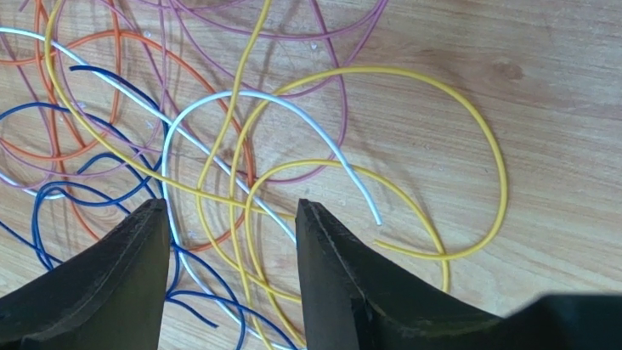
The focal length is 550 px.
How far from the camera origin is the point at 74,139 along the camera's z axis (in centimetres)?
24.7

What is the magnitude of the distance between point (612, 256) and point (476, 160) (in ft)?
0.180

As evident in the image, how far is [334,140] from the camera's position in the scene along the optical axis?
0.690 feet

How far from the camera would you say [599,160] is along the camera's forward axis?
18.8 cm

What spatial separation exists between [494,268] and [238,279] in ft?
0.359

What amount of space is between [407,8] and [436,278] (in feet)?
0.343

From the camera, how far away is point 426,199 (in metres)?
0.211

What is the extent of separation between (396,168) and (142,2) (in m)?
0.113

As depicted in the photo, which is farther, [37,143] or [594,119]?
[37,143]

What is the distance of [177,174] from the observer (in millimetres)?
238

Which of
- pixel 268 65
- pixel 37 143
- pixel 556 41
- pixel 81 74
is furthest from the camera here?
pixel 37 143

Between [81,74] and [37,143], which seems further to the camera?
[37,143]

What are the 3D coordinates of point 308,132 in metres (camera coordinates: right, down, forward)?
(-0.002, -0.017, 0.212)

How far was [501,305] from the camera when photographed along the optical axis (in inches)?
8.73

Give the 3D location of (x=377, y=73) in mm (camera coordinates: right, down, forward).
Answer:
(23, -36, 195)

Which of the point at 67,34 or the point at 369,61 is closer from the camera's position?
the point at 369,61

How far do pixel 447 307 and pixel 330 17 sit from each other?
0.133 m

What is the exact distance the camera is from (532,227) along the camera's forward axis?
0.670ft

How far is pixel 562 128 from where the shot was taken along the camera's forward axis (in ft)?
0.613

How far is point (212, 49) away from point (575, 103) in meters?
0.125

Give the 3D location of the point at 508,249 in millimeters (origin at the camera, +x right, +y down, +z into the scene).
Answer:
(70, 26, 211)

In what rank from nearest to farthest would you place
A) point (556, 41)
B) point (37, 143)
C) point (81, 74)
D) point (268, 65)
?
1. point (556, 41)
2. point (268, 65)
3. point (81, 74)
4. point (37, 143)

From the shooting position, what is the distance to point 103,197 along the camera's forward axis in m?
0.258
